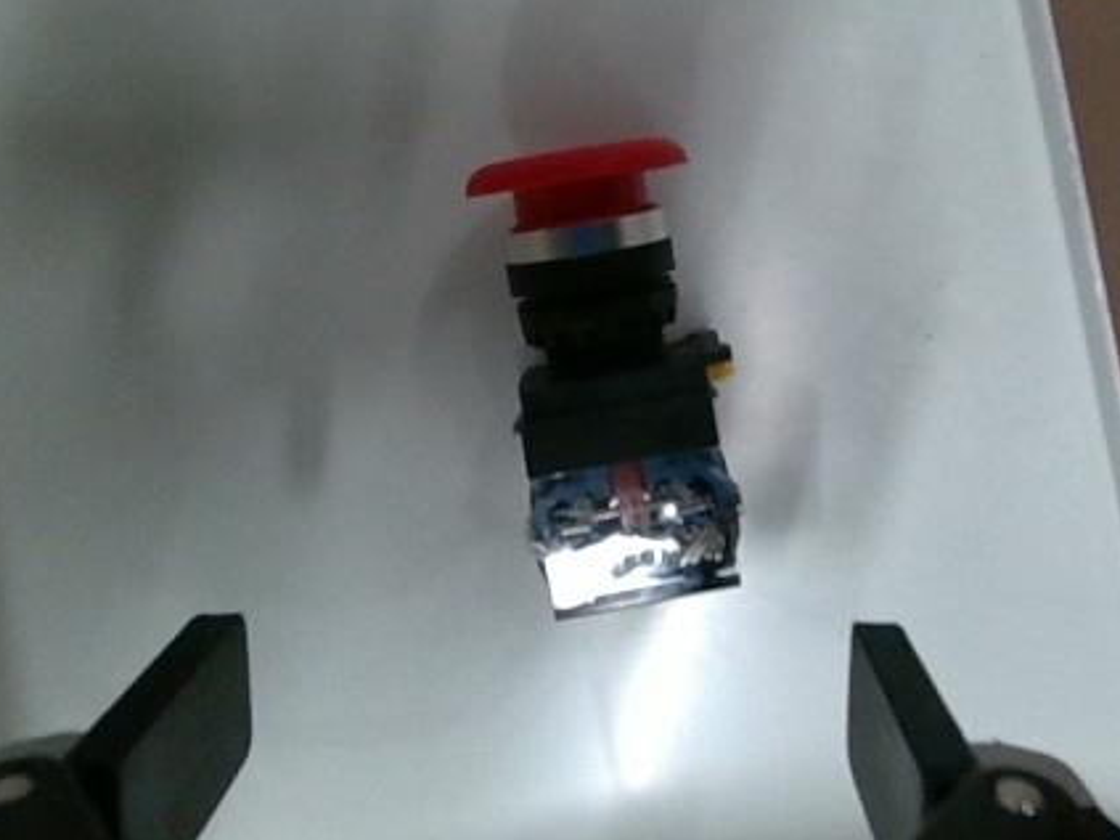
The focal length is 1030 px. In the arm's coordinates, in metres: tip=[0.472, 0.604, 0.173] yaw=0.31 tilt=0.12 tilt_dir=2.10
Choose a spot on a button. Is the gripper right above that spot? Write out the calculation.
Button: at (607, 406)
Where the gripper would land: (563, 626)
Error right in the picture ≈ 0.008 m
Error up in the picture ≈ 0.037 m
Picture right, in the arm's axes = (cos(yaw), sin(yaw)) = (cos(0.31), sin(0.31)) = (0.952, 0.305)
Picture up, in the arm's axes = (-sin(yaw), cos(yaw)) = (-0.305, 0.952)
Move = error right × picture right + error up × picture up = 0.008 × (0.952, 0.305) + 0.037 × (-0.305, 0.952) = (-0.004, 0.038) m
Goal = tip + move = (0.472, 0.604) + (-0.004, 0.038) = (0.468, 0.642) m
Distance to move = √((-0.004)² + 0.038²) = 0.038 m
Lined up (within 0.02 m)? 0.038 ≥ 0.02, so no
